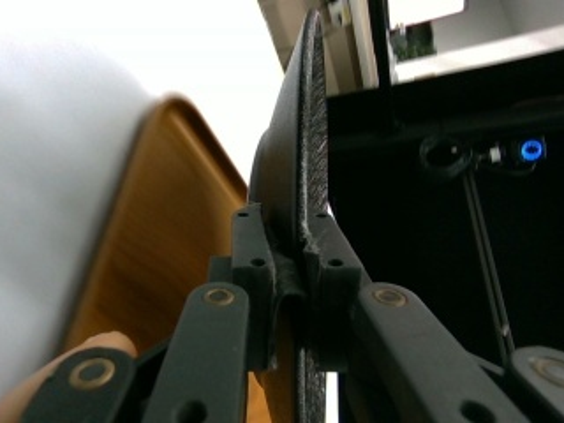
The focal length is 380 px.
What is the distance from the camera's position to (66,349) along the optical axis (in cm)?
13.9

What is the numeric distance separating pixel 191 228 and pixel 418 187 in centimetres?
113.7

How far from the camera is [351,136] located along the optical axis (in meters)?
1.33

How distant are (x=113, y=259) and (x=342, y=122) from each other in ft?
4.10

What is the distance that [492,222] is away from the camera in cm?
123.1

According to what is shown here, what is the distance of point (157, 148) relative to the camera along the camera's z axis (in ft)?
0.70

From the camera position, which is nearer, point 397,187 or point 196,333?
point 196,333

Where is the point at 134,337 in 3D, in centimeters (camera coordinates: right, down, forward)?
(-7.2, 6.1, 18.0)

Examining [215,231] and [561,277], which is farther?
[561,277]

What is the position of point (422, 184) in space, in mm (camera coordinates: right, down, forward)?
(442, -87, 1262)

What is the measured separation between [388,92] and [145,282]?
1.13 m

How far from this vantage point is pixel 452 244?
4.126 ft

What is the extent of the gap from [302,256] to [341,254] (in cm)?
1.2

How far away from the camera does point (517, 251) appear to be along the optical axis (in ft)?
4.00

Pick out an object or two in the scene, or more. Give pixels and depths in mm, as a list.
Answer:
- tray (155,238): 205 mm
- plate (305,133): 115 mm

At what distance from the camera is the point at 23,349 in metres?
0.12

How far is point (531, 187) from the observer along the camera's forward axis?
47.07 inches

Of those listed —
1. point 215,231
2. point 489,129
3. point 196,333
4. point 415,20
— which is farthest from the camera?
point 415,20
